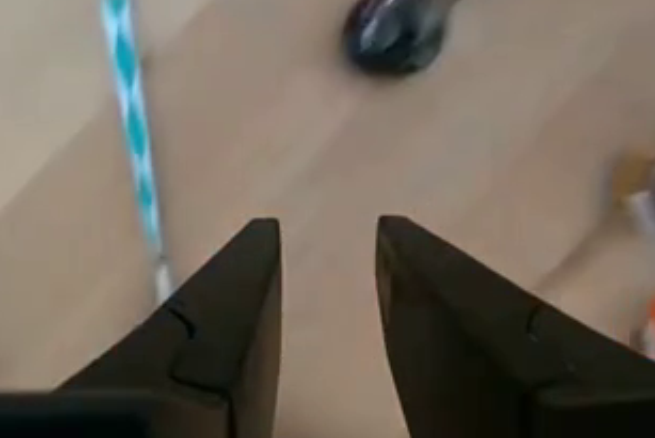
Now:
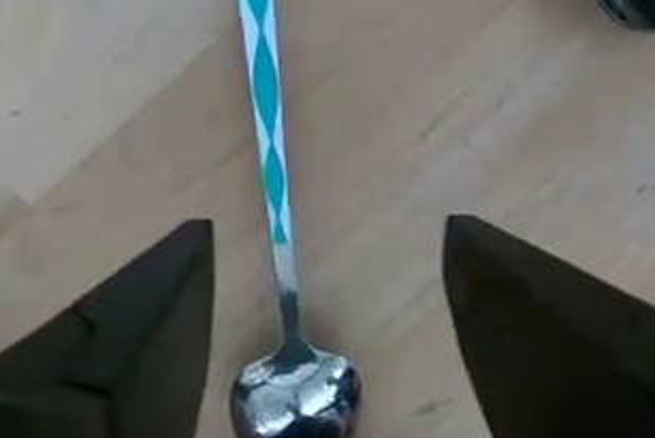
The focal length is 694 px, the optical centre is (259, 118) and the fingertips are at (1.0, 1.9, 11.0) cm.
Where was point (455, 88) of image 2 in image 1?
[271, 128]
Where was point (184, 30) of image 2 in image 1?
[82, 102]
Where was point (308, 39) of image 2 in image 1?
[166, 102]
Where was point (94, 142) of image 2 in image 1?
[27, 177]
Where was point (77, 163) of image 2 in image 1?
[16, 192]
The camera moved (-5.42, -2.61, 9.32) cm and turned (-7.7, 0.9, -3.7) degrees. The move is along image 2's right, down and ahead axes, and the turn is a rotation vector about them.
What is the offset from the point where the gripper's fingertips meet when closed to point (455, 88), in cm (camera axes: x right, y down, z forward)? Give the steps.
Match in image 1: (271, 128)
Lens distortion: small
With the camera's turn undone = (271, 128) rotated by (7.7, -0.9, 3.7) degrees = (262, 35)
Shift in x = 262 − 455 = -193 px
Pixels from centre = 262 − 259 = 3 px
Depth = (focal length × move right − pixels from centre × move ahead) / shift = (694 × (-5.42) − 3 × 9.32) / (-193) = (-3761.48 − 27.96) / (-193) = -3789.44 / (-193) = 19.6 cm
Right of the camera = (x − centre x) × depth / focal length = (455 − 259) × 19.6 / 694 = 5.5 cm
Down from the camera = (y − centre y) × depth / focal length = (88 − 118) × 19.6 / 694 = -0.8 cm
Offset = (right, down, depth) − fingertips = (5.5, -0.8, 19.6) − (1.0, 1.9, 11.0) = (4.5, -2.7, 8.6) cm
If I closed now, would that point be between the fingertips? no
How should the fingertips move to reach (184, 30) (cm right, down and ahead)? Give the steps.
Match in image 1: (82, 102)
Lens distortion: small
With the camera's turn undone = (82, 102) rotated by (7.7, -0.9, 3.7) degrees = (72, -4)
Shift in x = 72 − 184 = -112 px
Pixels from centre = 72 − 259 = -187 px
Depth = (focal length × move right − pixels from centre × move ahead) / shift = (694 × (-5.42) − (-187) × 9.32) / (-112) = (-3761.48 − (-1742.84)) / (-112) = -2018.64 / (-112) = 18.0 cm
Right of the camera = (x − centre x) × depth / focal length = (184 − 259) × 18.0 / 694 = -1.9 cm
Down from the camera = (y − centre y) × depth / focal length = (30 − 118) × 18.0 / 694 = -2.3 cm
Offset = (right, down, depth) − fingertips = (-1.9, -2.3, 18.0) − (1.0, 1.9, 11.0) = (-2.9, -4.2, 7.0) cm
If I closed now, would that point be between the fingertips? no
